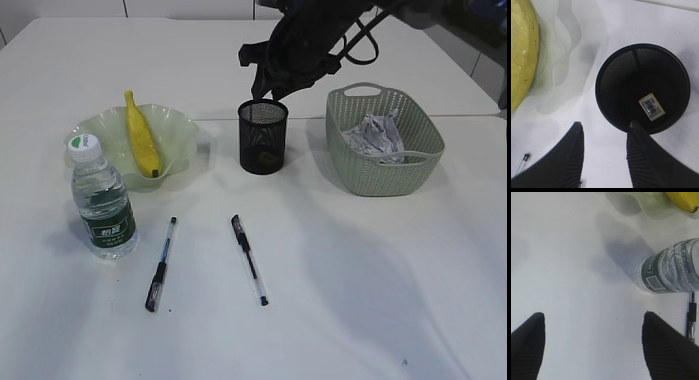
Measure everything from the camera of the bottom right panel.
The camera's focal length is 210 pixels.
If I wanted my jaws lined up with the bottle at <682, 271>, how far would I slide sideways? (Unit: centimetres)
right: 9.4 centimetres
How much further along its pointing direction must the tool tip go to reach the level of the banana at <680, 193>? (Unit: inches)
about 9.1 inches
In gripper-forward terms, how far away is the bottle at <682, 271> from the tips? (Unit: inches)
about 4.0 inches
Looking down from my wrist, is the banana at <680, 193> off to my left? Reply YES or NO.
NO
